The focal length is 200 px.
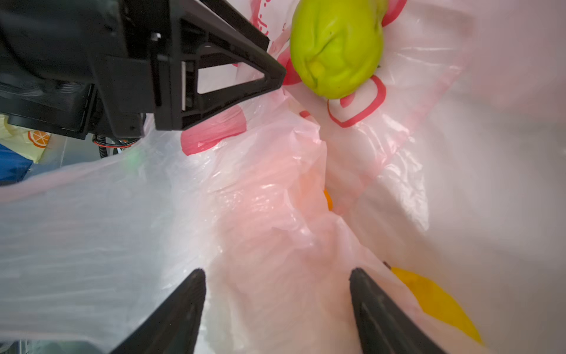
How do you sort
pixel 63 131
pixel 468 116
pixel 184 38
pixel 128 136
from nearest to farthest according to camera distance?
pixel 184 38 < pixel 128 136 < pixel 468 116 < pixel 63 131

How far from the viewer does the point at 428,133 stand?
143mm

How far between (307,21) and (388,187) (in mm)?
127

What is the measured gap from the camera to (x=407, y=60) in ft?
0.511

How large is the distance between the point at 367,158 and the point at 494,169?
0.074 metres

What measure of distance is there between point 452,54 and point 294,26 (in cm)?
11.6

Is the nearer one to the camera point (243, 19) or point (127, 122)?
point (127, 122)

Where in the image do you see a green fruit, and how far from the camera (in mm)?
(337, 49), 133 mm

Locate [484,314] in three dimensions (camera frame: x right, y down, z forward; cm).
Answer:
(12.6, 8.3, 12.0)

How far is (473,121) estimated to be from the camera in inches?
5.23

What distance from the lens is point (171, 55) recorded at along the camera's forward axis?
0.092 meters

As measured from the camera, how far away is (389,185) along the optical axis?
15.1 cm

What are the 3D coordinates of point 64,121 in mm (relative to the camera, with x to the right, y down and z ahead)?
(-213, -44, 200)

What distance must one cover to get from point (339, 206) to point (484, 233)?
0.089 metres

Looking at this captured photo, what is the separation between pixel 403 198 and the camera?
14.6 centimetres

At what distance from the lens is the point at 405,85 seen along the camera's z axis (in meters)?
0.154

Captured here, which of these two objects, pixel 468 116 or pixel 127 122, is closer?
pixel 127 122

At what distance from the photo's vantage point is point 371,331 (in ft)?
0.250
